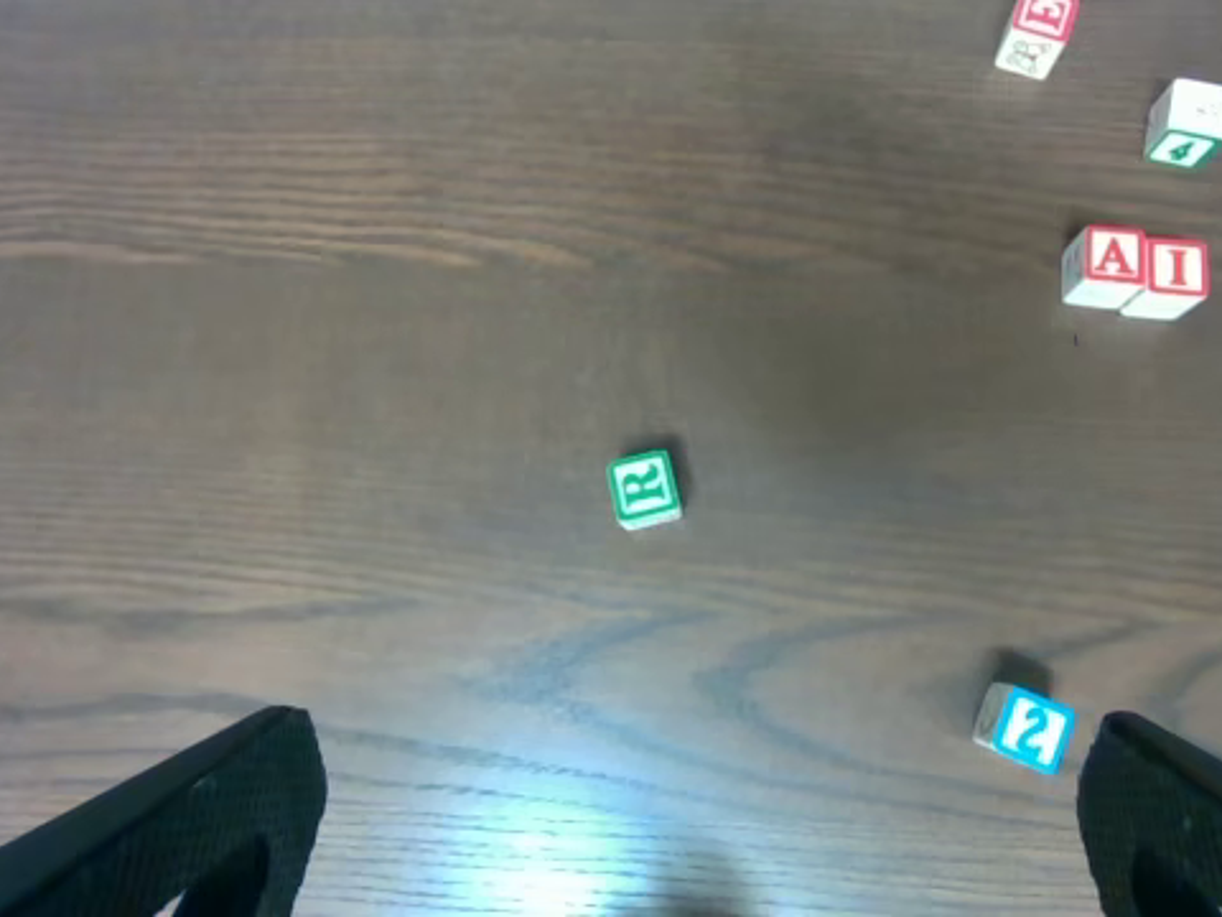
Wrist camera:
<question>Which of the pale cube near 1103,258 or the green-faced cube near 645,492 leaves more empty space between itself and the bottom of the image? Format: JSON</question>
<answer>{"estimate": "the pale cube"}</answer>
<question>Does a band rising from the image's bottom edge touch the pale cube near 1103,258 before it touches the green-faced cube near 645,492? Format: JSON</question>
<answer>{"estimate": "no"}</answer>
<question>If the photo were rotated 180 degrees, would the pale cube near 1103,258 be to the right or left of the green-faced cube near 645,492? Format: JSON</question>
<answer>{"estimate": "left"}</answer>
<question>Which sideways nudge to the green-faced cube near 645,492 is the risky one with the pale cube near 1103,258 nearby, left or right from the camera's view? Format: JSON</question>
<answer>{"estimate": "right"}</answer>
